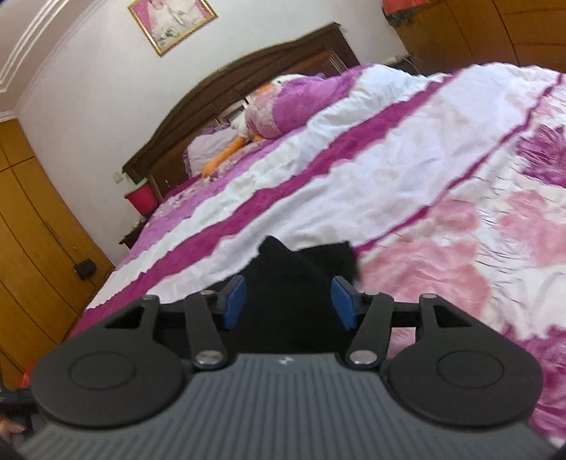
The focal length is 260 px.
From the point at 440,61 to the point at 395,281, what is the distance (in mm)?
2000

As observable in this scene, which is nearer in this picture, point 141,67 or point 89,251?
point 141,67

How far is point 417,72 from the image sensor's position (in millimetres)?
1570

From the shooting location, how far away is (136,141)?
75.54 inches

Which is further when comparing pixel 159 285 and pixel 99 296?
pixel 99 296

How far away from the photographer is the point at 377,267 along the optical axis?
21.2cm

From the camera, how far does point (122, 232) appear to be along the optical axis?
2.236 m

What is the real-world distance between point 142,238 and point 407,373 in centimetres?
143.5

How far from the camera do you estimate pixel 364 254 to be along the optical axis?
23.2 cm

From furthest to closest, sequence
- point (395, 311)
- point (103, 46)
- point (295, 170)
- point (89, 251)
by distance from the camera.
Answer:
point (89, 251), point (103, 46), point (295, 170), point (395, 311)

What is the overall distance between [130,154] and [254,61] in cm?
130.4

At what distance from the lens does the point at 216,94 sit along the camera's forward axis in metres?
1.799

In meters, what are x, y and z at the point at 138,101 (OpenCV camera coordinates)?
(-1.235, -0.976, 1.782)

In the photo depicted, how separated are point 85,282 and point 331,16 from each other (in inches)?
124.42

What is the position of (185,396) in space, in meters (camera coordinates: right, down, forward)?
(-0.021, 0.036, 0.042)

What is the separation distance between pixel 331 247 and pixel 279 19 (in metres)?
2.081

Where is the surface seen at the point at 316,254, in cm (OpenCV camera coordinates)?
(3.0, 3.6, 26.2)

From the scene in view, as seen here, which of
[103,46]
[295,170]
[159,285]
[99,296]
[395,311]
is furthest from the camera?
[103,46]

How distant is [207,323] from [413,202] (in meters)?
0.233

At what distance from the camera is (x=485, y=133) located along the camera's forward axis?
0.798 feet

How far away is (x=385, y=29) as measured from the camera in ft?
5.466

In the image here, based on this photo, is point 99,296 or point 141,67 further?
point 141,67

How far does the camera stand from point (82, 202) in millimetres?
2079
